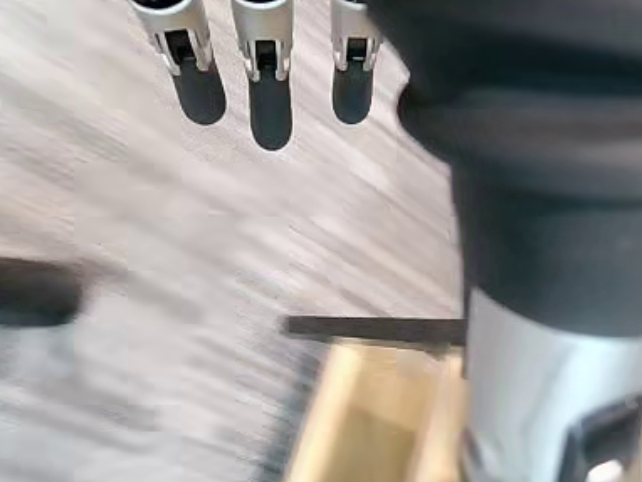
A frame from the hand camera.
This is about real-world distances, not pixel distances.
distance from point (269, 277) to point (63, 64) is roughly thirty-five centimetres
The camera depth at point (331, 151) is seventy-four centimetres.
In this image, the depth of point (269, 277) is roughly sixty-seven centimetres.
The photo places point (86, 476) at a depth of fifty-three centimetres.
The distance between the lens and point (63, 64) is fifty-four centimetres.
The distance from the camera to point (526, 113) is seven centimetres.
